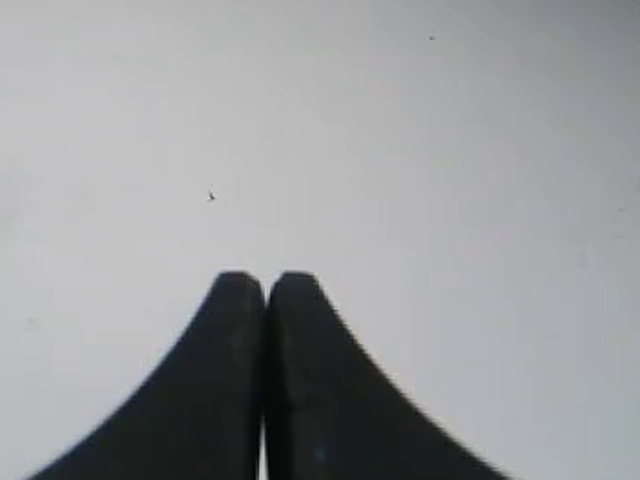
Prompt: nearer the camera? pixel (247, 364) or pixel (602, 290)
Answer in JSON.
Response: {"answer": "pixel (247, 364)"}

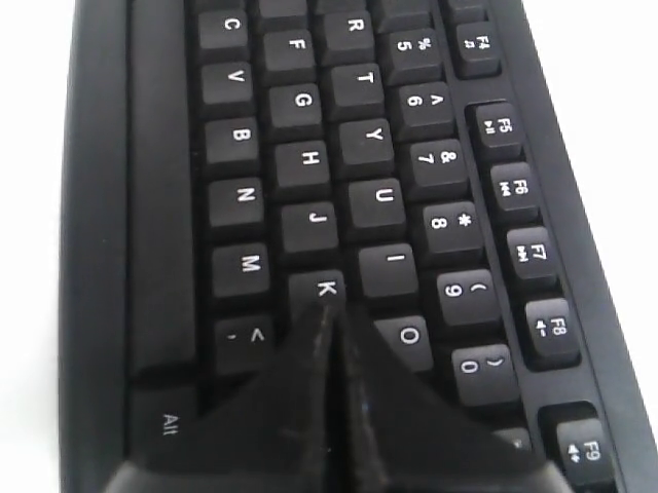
Prompt: nearer the camera? pixel (30, 240) or pixel (582, 468)
Answer in JSON.
Response: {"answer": "pixel (582, 468)"}

